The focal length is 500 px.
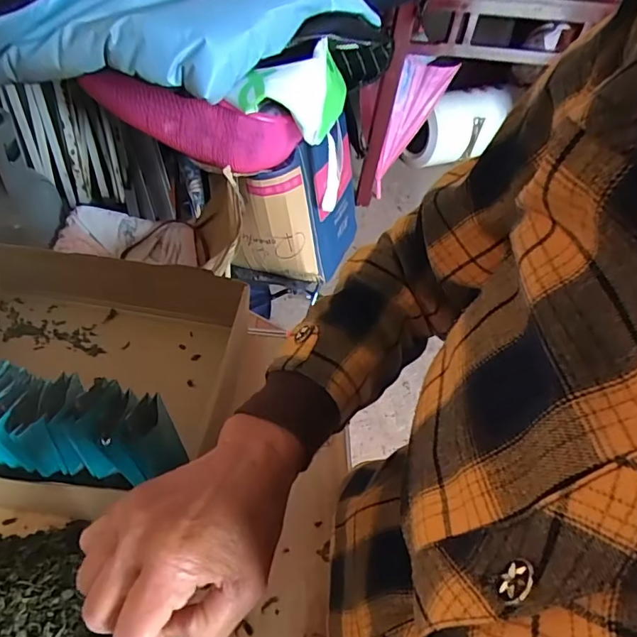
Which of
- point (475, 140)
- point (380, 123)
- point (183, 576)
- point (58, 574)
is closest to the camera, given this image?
point (183, 576)

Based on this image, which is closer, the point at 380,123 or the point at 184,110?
the point at 184,110

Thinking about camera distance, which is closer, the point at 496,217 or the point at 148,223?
the point at 496,217

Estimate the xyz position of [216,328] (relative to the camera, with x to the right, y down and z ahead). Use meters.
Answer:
(-0.128, 0.013, 0.611)

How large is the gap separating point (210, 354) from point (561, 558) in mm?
484

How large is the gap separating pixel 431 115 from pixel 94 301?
203.9 cm

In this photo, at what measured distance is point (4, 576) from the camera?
1.110 ft

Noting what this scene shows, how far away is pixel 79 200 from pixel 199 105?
76.4 centimetres

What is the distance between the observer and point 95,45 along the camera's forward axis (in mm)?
852

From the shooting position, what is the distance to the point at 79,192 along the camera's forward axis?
146.1 cm

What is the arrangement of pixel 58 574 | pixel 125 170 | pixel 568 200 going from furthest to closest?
pixel 125 170 > pixel 58 574 > pixel 568 200

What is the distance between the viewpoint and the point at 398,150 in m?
2.342

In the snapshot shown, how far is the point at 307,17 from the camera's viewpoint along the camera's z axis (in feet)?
3.153

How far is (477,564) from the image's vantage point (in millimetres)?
169

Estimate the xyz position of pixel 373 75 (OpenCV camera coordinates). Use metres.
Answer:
(0.125, -0.562, 1.191)

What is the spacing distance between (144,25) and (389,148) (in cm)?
164.0

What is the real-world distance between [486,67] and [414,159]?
49.1cm

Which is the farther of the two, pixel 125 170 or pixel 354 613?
pixel 125 170

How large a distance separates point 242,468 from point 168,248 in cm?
105.7

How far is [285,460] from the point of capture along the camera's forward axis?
27.1 centimetres

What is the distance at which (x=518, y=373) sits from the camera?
18.0 cm

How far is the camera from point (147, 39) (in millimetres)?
818

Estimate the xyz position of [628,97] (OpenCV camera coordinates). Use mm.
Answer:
(82, -58, 142)
